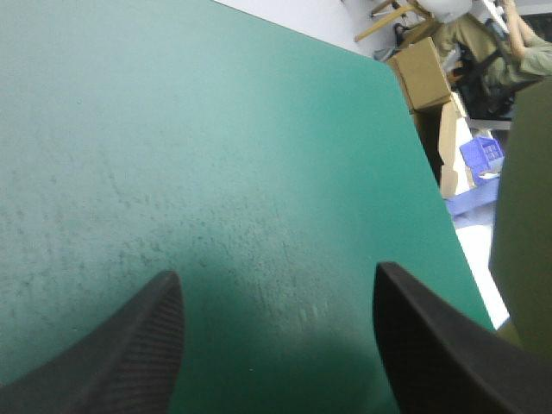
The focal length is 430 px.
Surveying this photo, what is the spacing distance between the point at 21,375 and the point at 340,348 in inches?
12.65

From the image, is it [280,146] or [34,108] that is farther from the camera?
[280,146]

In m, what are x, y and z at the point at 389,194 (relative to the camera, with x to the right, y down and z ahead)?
(0.191, 0.014, 0.701)

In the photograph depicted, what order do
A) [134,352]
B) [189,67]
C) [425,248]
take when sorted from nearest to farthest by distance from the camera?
[134,352] → [189,67] → [425,248]

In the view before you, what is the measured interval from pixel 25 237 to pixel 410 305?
0.969ft

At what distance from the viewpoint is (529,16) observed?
2.62 m

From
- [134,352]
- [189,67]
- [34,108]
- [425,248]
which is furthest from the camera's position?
[425,248]

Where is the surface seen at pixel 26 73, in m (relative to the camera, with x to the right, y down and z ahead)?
(-0.202, -0.092, 0.354)

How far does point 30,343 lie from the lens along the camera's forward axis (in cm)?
28.4

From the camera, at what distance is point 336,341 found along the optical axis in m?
0.48

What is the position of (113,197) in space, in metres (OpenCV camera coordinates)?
(-0.135, 0.010, 0.364)

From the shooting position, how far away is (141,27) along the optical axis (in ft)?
1.51

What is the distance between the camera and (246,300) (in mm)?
419

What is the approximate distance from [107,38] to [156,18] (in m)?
0.08

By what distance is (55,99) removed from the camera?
362 mm

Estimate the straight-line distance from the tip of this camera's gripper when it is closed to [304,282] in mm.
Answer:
373

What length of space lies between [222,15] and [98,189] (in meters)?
0.32

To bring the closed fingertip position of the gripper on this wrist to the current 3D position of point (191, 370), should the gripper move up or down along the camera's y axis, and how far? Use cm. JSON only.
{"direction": "down", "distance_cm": 12.0}

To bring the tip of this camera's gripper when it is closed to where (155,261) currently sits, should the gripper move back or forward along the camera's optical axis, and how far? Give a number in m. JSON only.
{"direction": "forward", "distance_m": 0.249}

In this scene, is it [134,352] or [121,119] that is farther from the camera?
[121,119]

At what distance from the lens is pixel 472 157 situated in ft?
7.29

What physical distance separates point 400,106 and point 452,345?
2.798 ft

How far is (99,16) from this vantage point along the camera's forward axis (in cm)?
42.9

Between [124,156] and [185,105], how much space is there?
0.10 m

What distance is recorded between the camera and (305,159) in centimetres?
57.7

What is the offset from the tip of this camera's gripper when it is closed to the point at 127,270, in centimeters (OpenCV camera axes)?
(-12.0, 3.7, 22.9)

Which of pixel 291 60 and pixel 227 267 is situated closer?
pixel 227 267
